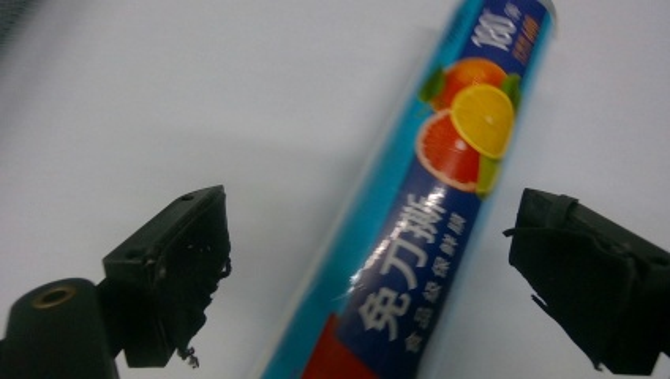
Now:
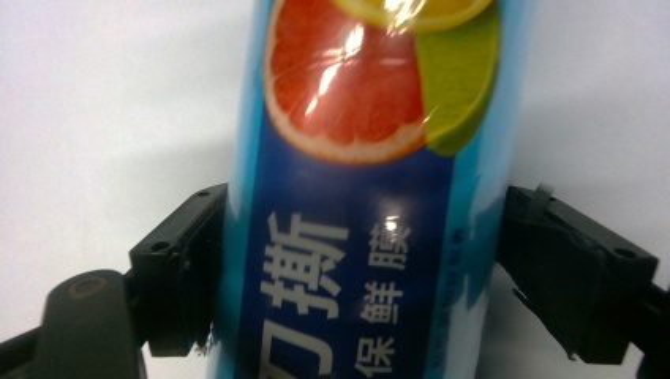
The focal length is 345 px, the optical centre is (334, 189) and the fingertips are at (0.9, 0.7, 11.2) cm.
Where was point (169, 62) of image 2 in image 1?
[298, 128]
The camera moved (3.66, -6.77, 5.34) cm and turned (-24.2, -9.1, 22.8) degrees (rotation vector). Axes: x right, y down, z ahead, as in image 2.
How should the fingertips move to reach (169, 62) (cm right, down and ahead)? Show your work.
Match in image 1: (298, 128)
Lens distortion: small
Without the rotation = (298, 128) rotated by (24.2, 9.1, -22.8) degrees = (294, -28)
Disparity in x = 294 - 169 = 125 px
Pixels from centre = 294 - 334 = -40 px
Depth = (focal length × move right - pixels from centre × move ahead) / disparity = (345 × 3.66 - (-40) × 5.34) / 125 = (1262.7 - (-213.6)) / 125 = 1476.3 / 125 = 11.8 cm
Right of the camera = (x - centre x) × depth / focal length = (169 - 334) × 11.8 / 345 = -5.6 cm
Down from the camera = (y - centre y) × depth / focal length = (62 - 189) × 11.8 / 345 = -4.3 cm
From the fingertips = (right, down, depth) - fingertips = (-5.6, -4.3, 11.8) - (0.9, 0.7, 11.2) = (-6.5, -5.0, 0.6) cm
If I closed now, would that point be between the fingertips? no
